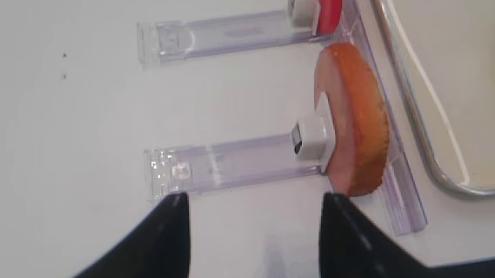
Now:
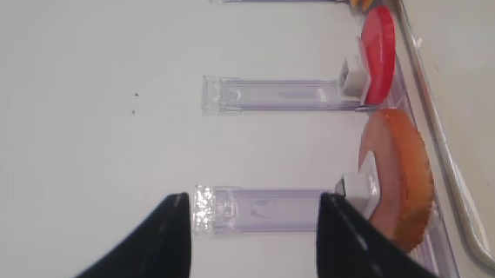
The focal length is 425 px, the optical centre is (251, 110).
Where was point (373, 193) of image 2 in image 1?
[329, 137]
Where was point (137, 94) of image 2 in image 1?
[64, 54]
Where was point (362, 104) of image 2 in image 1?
[314, 34]
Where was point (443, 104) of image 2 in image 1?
[400, 22]
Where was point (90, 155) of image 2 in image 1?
[22, 132]
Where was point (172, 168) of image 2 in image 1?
[116, 133]
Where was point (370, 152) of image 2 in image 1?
[323, 93]
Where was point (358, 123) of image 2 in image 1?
[312, 57]
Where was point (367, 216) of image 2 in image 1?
[326, 160]
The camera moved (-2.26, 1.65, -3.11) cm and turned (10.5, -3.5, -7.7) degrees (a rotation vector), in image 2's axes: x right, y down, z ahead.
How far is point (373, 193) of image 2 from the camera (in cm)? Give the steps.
In image 1: (329, 137)
Lens distortion: small
Corrected for the turn = (329, 137) rotated by (-10.5, 3.5, 7.7) degrees = (349, 230)
Disparity in y = 230 - 193 = 37 px
Pixels from centre = 230 - 110 = 120 px
Depth = (focal length * move down - pixels from centre * move ahead) / disparity = (425 * 1.65 - 120 * (-3.11)) / 37 = (701.25 - (-373.2)) / 37 = 1074.45 / 37 = 29.0 cm
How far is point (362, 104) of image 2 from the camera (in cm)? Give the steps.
In image 1: (314, 34)
Lens distortion: small
Corrected for the turn = (314, 34) rotated by (-10.5, 3.5, 7.7) degrees = (344, 123)
Disparity in y = 123 - 104 = 19 px
Pixels from centre = 123 - 110 = 13 px
Depth = (focal length * move down - pixels from centre * move ahead) / disparity = (425 * 1.65 - 13 * (-3.11)) / 19 = (701.25 - (-40.43)) / 19 = 741.68 / 19 = 39.0 cm
